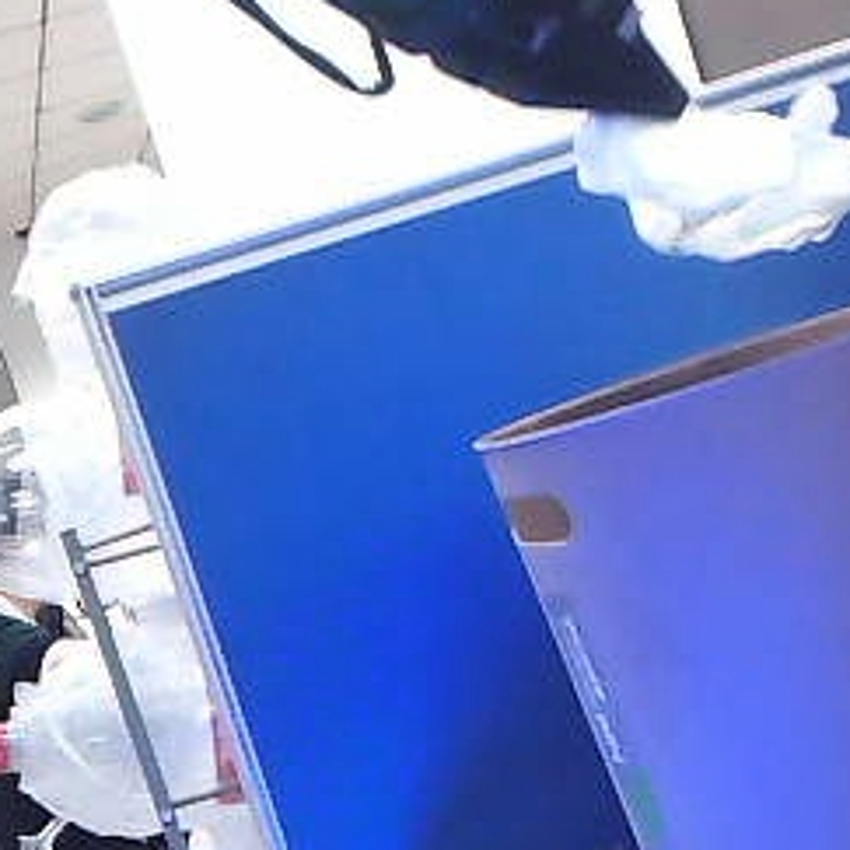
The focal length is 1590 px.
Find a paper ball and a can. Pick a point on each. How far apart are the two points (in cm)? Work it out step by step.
Paper ball: at (729, 176), depth: about 53.4 cm
Can: at (841, 701), depth: about 50.9 cm
Offset in the image plane: about 17.6 cm
Depth offset = 53.4 - 50.9 = 2.5 cm
Distance = sqrt(offset in the image plane^2 + depth offset^2) = sqrt(17.6^2 + 2.5^2) = 17.8 cm
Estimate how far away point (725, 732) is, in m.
0.525
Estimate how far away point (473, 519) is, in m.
0.905
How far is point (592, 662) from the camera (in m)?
0.560
